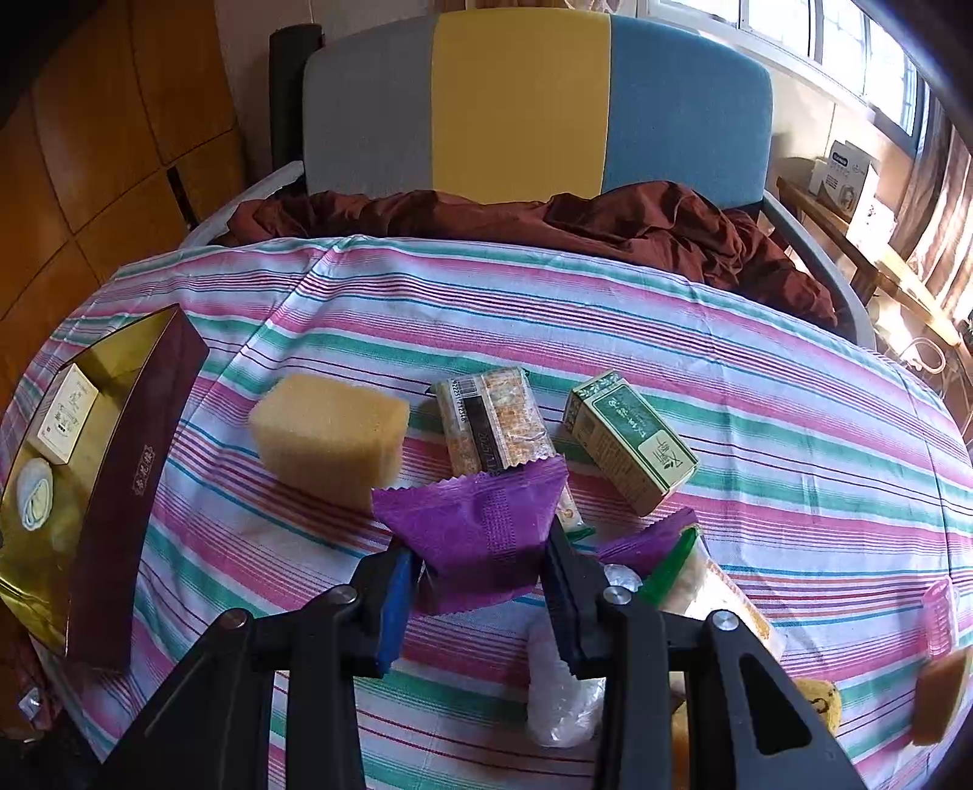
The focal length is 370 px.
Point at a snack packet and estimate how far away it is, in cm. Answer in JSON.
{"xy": [494, 404], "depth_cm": 19.2}
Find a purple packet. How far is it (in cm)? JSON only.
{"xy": [478, 530], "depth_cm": 10.0}
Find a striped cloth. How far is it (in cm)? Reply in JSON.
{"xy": [785, 516], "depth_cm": 16.4}
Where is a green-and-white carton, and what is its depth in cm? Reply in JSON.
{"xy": [640, 454], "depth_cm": 16.2}
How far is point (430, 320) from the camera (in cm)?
25.8
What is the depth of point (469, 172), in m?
0.691
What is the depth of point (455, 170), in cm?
69.5
